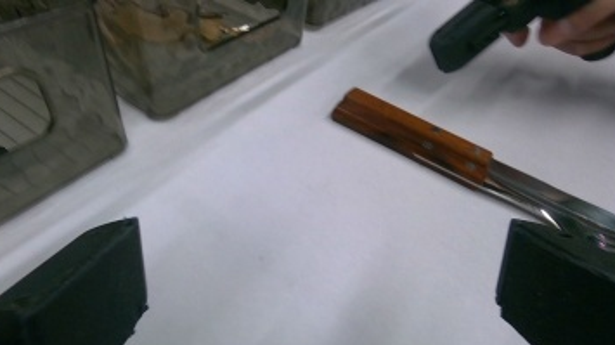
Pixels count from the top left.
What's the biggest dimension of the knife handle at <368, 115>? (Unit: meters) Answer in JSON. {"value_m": 0.097}
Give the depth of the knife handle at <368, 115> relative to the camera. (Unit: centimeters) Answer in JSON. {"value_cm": 23.4}
